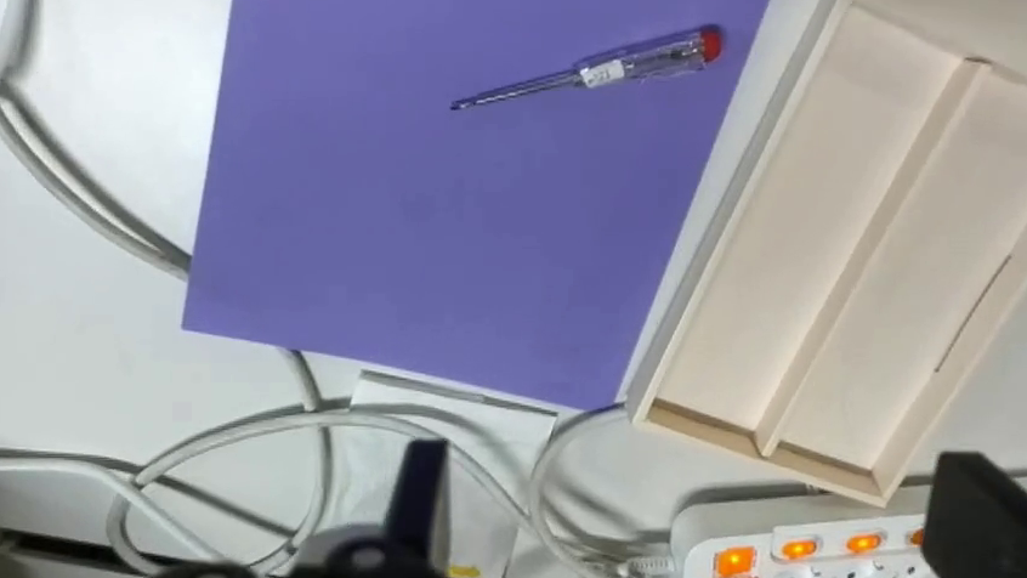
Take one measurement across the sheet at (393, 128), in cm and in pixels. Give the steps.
Actual span ~ 25.9 cm
Opposite edges: (218, 102), (700, 175)
Span in pixels = sqrt((700 - 218)**2 + (175 - 102)**2) = 487 px
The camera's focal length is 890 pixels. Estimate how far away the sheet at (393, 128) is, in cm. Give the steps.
Distance = focal length * actual span / span in pixels = 890 * 25.9 / 487 = 47.3 cm
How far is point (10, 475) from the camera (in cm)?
54.9
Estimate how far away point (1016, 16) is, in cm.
44.6
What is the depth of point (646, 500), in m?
0.595
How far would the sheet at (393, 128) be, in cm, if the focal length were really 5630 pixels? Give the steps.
Distance = focal length * actual span / span in pixels = 5630 * 25.9 / 487 = 299.4 cm
